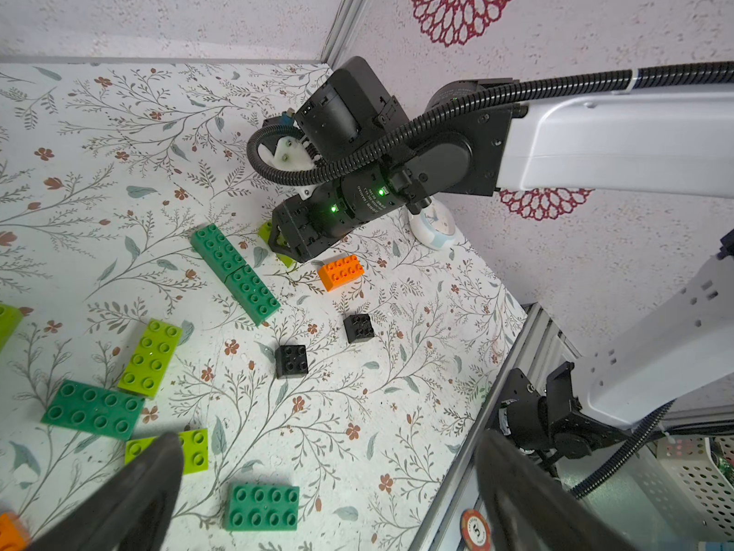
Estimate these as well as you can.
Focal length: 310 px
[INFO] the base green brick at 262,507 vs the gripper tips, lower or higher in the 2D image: lower
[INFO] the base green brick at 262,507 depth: 28 centimeters
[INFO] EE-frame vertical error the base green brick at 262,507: 22 centimeters down
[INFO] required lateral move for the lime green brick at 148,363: left
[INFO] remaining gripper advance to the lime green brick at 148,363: 16 centimeters
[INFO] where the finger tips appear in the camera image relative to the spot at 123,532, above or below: above
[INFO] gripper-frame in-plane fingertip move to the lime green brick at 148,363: 17 centimeters left, 12 centimeters down
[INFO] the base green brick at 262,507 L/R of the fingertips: left
